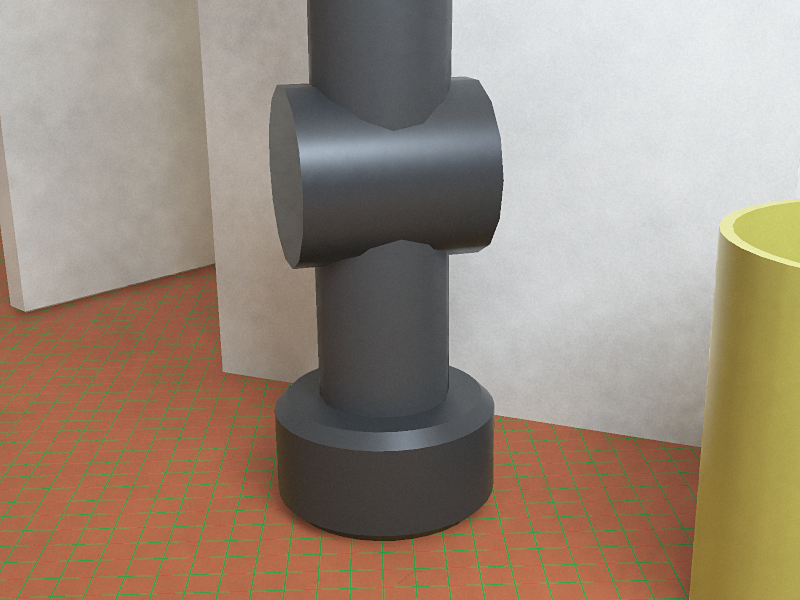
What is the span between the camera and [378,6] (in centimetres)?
27.6

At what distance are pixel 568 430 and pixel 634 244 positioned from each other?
7.3 cm

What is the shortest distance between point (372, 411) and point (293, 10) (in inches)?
6.22

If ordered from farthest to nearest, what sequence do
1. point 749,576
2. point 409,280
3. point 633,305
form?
point 633,305 > point 409,280 > point 749,576

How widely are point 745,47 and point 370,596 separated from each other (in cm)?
19.9

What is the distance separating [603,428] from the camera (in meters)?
0.385

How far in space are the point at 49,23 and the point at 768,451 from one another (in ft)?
1.289

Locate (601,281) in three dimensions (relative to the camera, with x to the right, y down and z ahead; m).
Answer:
(0.070, -0.006, 0.369)

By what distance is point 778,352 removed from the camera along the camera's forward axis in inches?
8.88

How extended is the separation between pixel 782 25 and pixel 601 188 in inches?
2.97

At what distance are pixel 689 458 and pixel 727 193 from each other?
91 millimetres

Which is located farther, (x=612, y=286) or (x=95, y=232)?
(x=95, y=232)

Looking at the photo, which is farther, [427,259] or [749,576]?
[427,259]

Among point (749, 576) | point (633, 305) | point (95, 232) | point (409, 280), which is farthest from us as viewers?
point (95, 232)

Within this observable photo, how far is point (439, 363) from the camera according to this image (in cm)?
31.9

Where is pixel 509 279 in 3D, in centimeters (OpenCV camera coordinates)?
(3.9, -0.7, 38.3)

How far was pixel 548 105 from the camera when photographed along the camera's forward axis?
0.359 meters

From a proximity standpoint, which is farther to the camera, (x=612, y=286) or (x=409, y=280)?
(x=612, y=286)

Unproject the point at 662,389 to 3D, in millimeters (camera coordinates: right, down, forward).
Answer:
(91, 31, 372)

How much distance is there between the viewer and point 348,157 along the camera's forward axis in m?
0.283

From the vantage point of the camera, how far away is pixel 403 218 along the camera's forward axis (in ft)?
0.959

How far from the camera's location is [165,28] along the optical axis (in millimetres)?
542

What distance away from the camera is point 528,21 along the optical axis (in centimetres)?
35.3
